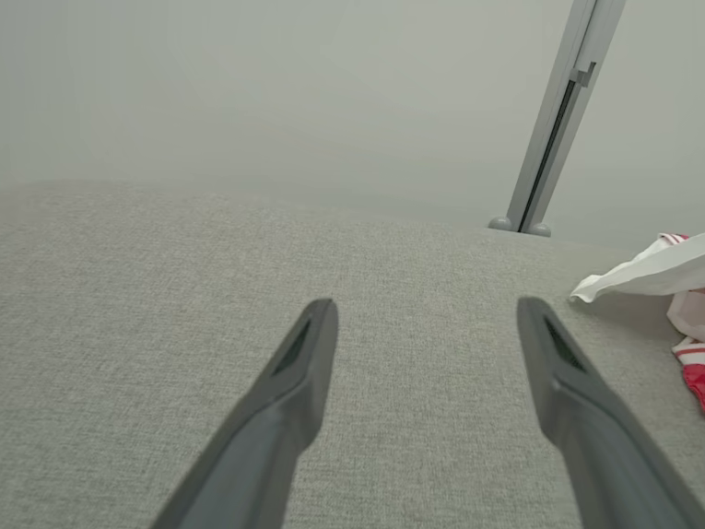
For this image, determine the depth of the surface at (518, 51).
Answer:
Around 624mm
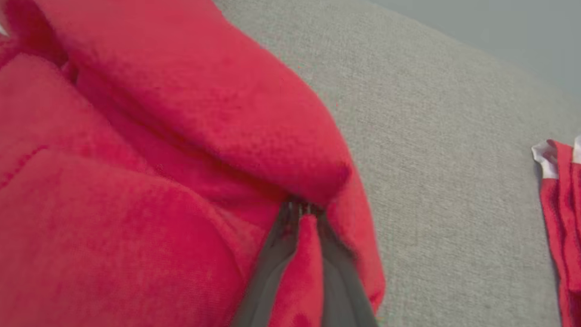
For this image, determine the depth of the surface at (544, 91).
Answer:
Around 281mm
